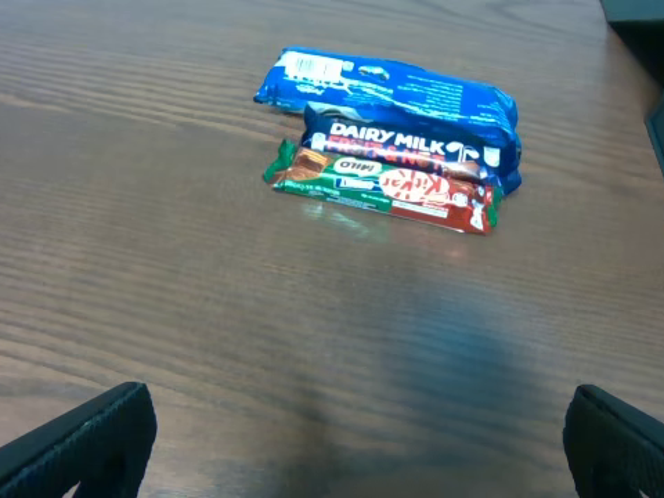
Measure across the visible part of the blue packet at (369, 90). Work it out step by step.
Real size ≈ 16.7 cm
Edge pixels: (267, 73), (517, 116)
Size in the image = √((517 - 267)² + (116 - 73)²) = 254 px
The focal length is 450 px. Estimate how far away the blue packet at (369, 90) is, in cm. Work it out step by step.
Distance from the camera = focal length × real size / size in the image = 450 × 16.7 / 254 = 29.6 cm
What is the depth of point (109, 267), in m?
0.241
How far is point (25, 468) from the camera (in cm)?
6.1
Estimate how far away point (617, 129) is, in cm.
33.9
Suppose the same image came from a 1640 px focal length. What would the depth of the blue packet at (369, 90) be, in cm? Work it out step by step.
Distance from the camera = focal length × real size / size in the image = 1640 × 16.7 / 254 = 107.8 cm
